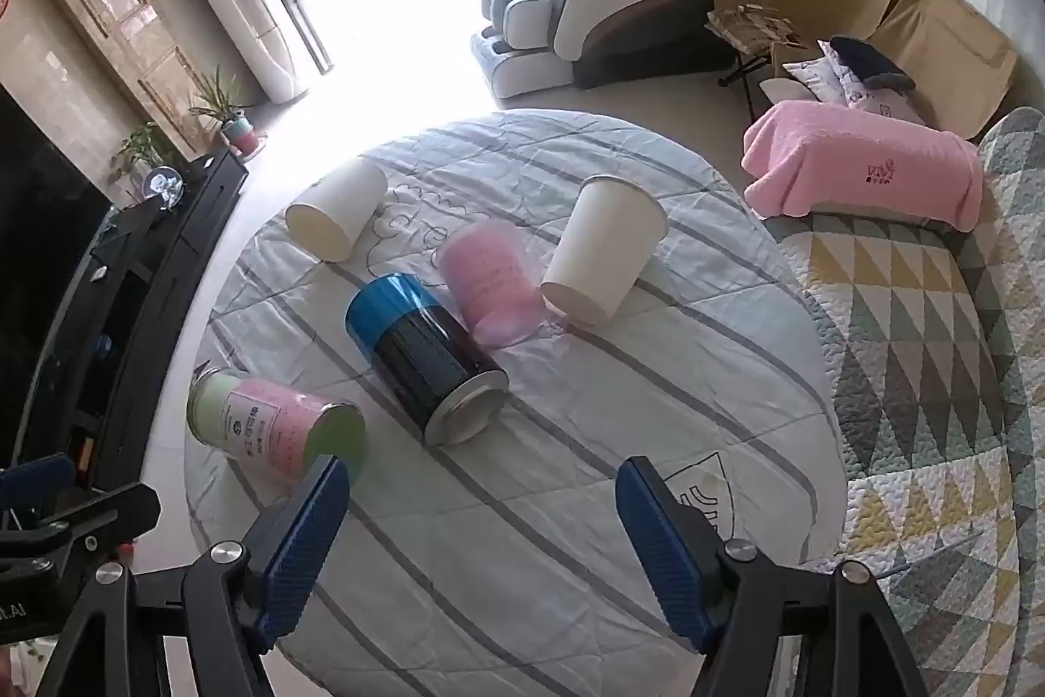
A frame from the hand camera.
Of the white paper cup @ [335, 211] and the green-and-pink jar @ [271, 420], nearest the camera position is the green-and-pink jar.
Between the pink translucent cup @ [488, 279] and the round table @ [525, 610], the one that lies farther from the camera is the pink translucent cup.
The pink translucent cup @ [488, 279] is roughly 6.0 centimetres across.
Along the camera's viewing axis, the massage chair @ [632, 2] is 115.7 centimetres out.
